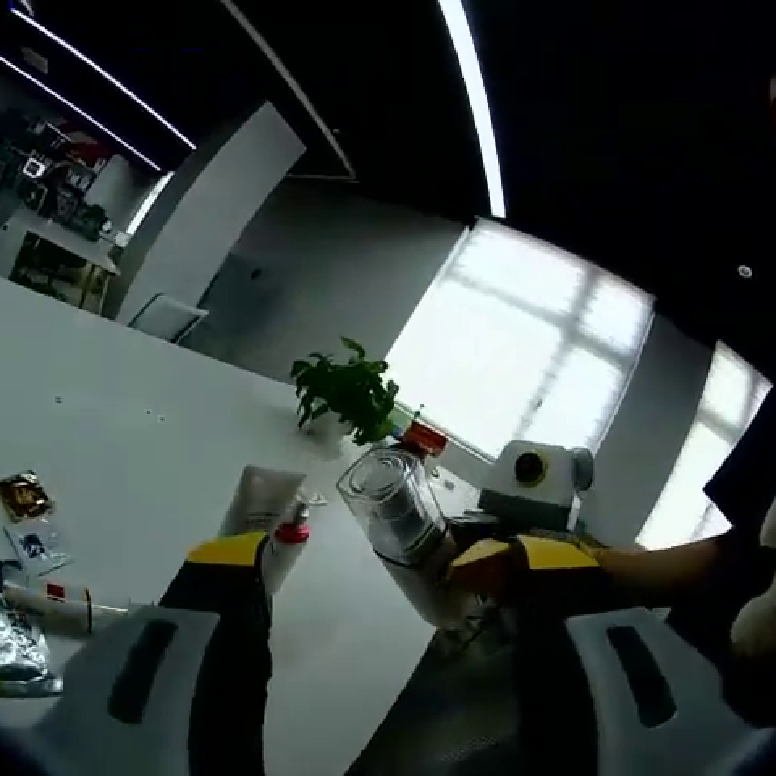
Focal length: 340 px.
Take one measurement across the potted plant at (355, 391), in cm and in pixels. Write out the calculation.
Actual size ≈ 34.3 cm
Edge pixels: (294, 381), (393, 398)
Size in the image = √((393 − 294)² + (398 − 381)²) = 100 px
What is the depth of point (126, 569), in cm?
22.0
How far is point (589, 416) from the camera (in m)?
2.250
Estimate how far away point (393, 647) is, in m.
0.342
